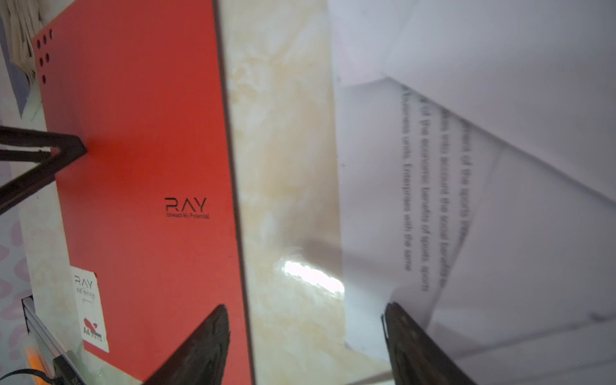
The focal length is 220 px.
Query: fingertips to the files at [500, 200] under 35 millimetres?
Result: No
